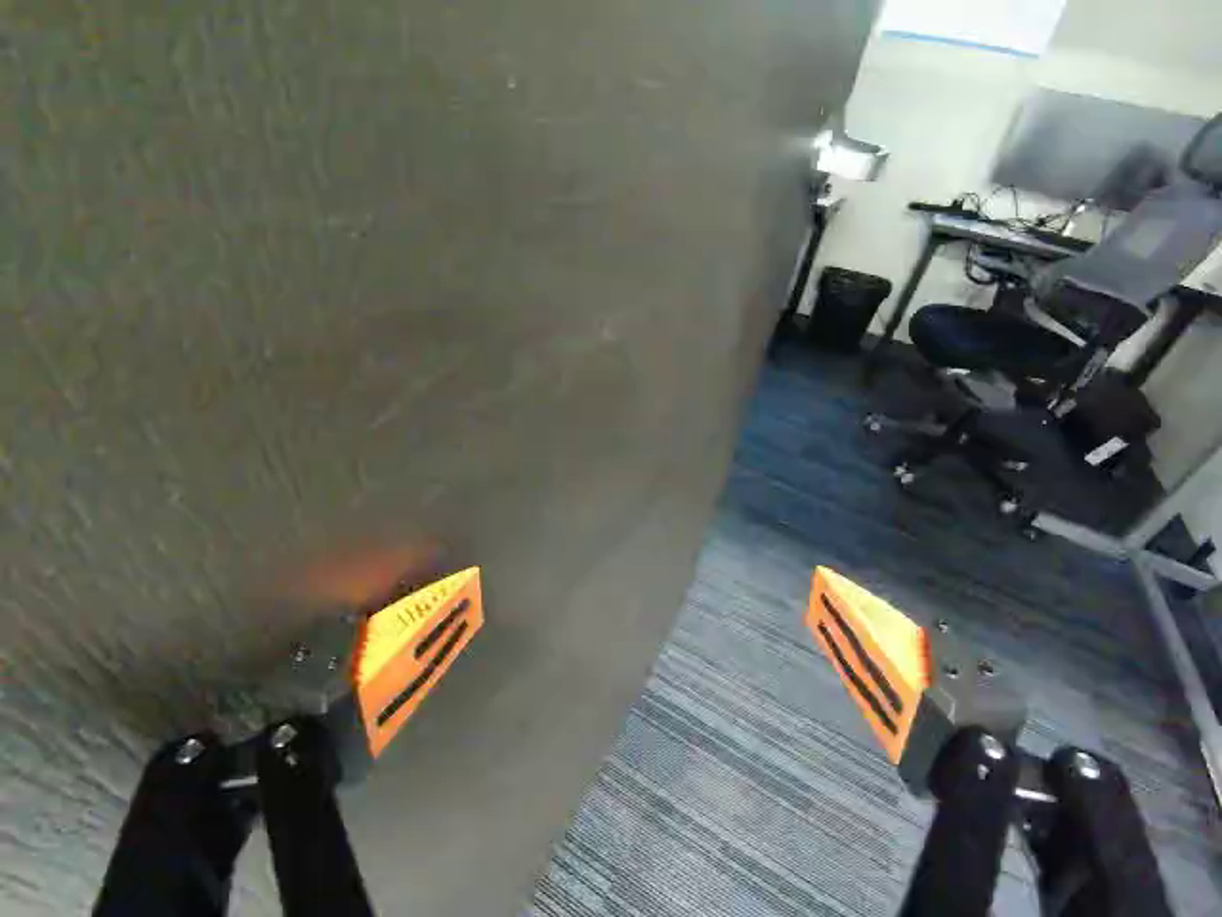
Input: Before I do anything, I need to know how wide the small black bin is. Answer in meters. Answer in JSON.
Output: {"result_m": 0.33}
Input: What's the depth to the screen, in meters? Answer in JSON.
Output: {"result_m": 1.85}
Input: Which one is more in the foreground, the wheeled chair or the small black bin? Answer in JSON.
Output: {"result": "wheeled chair"}
